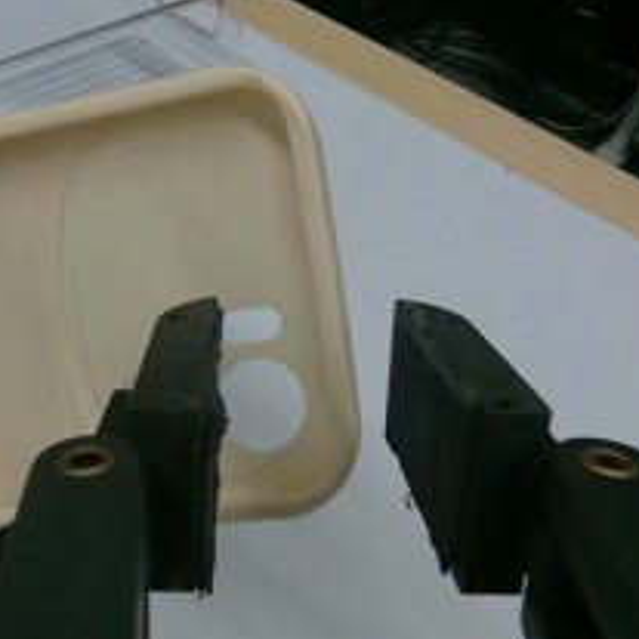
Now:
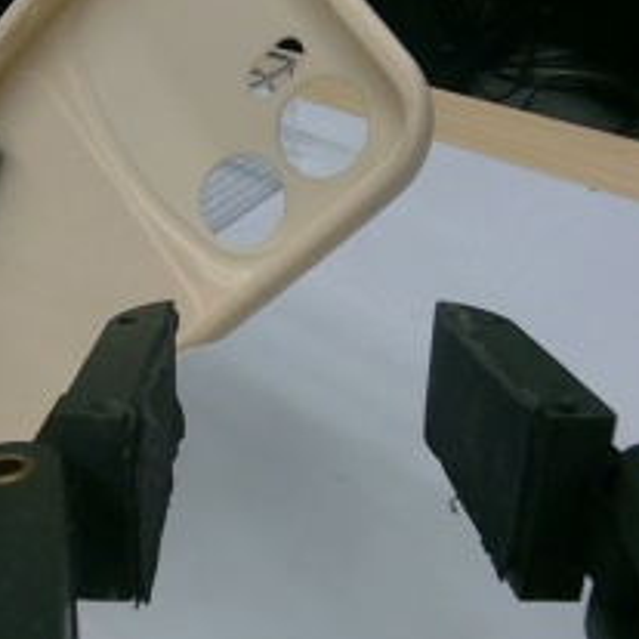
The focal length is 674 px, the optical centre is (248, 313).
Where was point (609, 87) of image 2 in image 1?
[506, 78]
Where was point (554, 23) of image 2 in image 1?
[469, 3]
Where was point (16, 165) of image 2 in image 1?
moved
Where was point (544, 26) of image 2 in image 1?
[460, 4]
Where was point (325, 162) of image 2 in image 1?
hidden
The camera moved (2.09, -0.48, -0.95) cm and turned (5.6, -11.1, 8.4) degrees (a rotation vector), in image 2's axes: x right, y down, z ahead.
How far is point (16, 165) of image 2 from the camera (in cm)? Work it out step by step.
Match in image 1: it moved, so can't triangulate
Depth ≈ 15.2 cm
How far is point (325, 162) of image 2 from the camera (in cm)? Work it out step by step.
Match in image 1: hidden, so can't triangulate
Depth ≈ 42.2 cm
